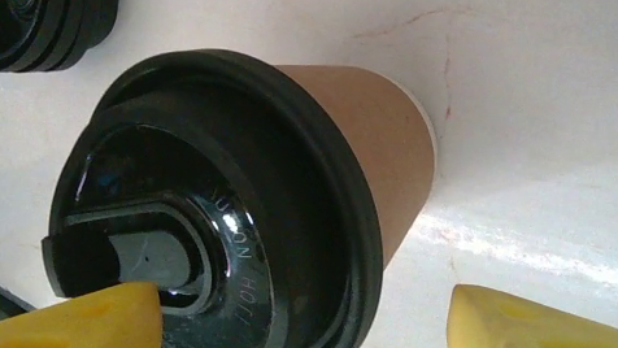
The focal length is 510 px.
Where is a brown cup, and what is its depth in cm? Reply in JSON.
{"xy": [387, 131], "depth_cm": 14.4}
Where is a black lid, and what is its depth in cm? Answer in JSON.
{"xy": [212, 185], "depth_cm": 10.4}
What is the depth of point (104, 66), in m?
0.276
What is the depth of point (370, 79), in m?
0.171
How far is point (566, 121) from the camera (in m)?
0.158
